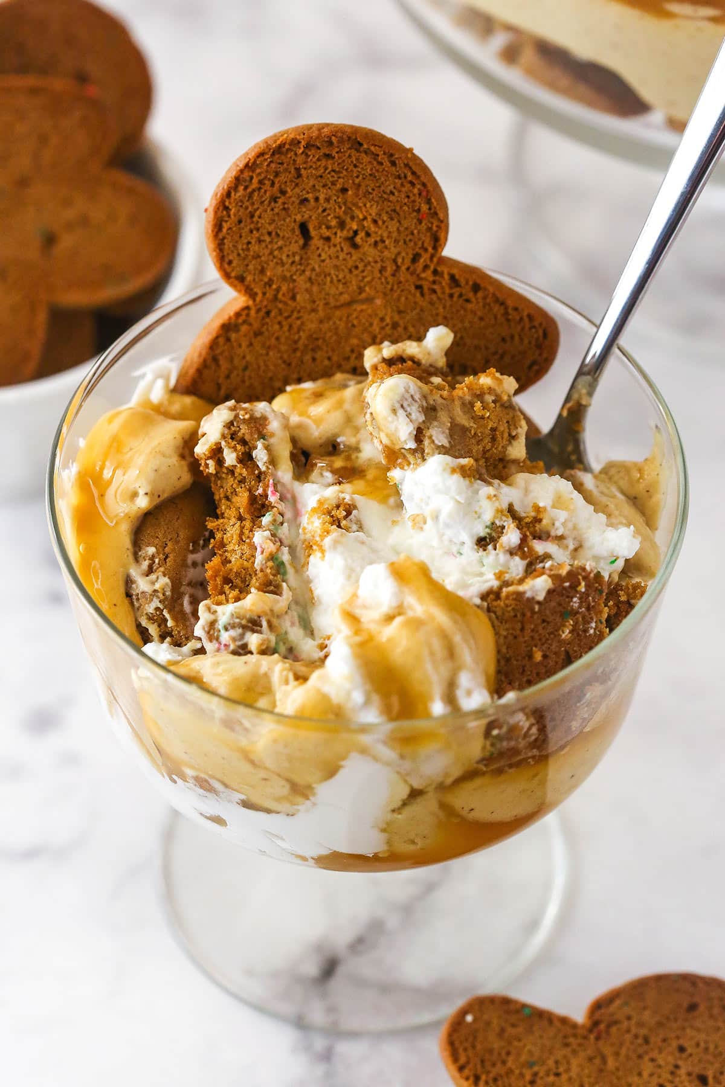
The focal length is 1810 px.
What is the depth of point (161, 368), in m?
0.34
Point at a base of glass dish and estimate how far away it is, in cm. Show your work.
Location: (362, 929)
Opposite edges: (176, 929), (554, 922)
Apparent span = sqrt((554 - 176)^2 + (929 - 922)^2) = 378 px
Physical span ≈ 7.7 cm
Distance = focal length * physical span / apparent span = 1810 * 7.7 / 378 = 36.9 cm
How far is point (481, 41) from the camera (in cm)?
43.9
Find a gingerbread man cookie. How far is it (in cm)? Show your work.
Location: (346, 271)
Opposite edges: (209, 244), (554, 323)
Apparent span = sqrt((554 - 209)^2 + (323 - 244)^2) = 354 px
Physical span ≈ 6.5 cm
Distance = focal length * physical span / apparent span = 1810 * 6.5 / 354 = 33.2 cm
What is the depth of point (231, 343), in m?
0.33
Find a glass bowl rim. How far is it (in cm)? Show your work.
Location: (367, 725)
Opposite edges: (46, 499), (667, 573)
Apparent span = sqrt((667 - 46)^2 + (573 - 499)^2) = 625 px
Physical span ≈ 10.0 cm
Distance = focal length * physical span / apparent span = 1810 * 10.0 / 625 = 29.0 cm
